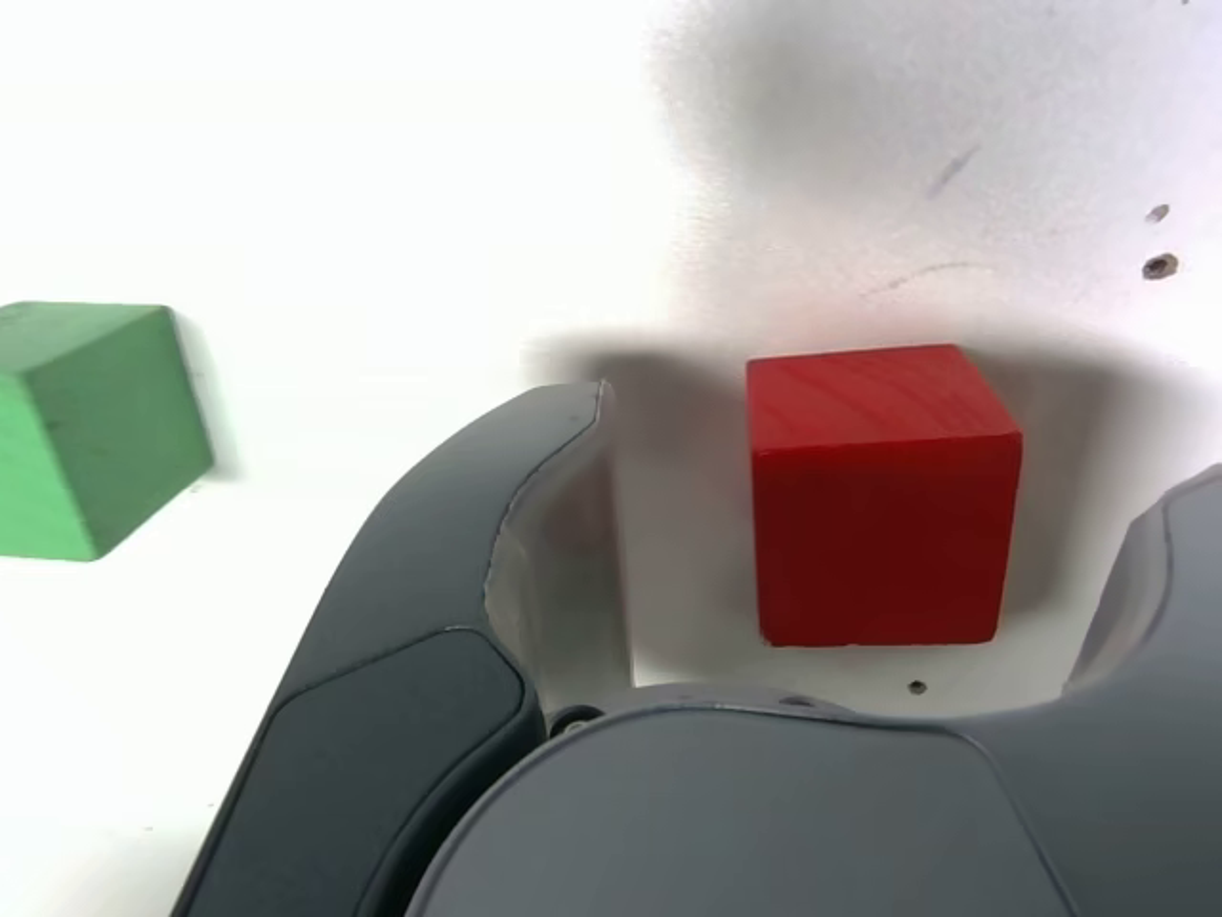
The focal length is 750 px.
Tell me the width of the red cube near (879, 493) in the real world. It's about 0.040 m across.
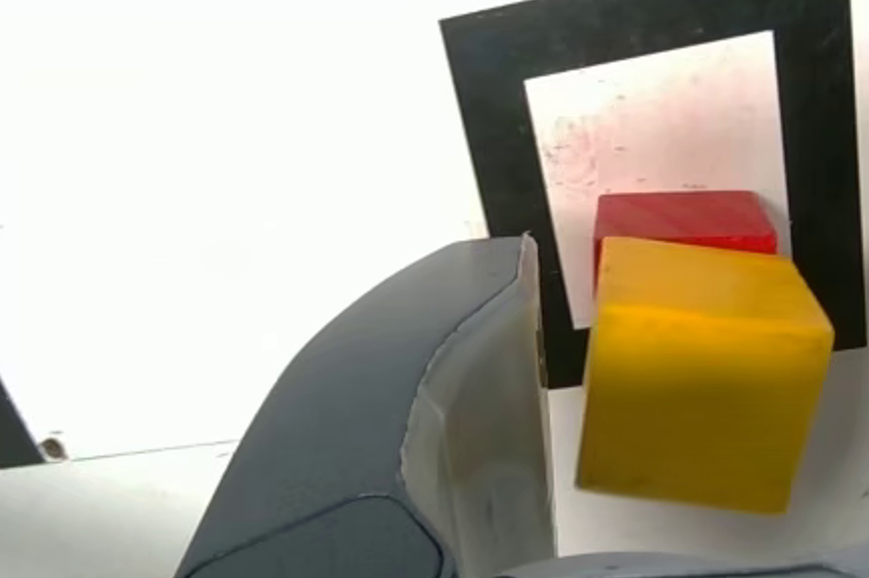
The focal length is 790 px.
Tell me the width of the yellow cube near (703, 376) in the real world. It's about 0.040 m across.
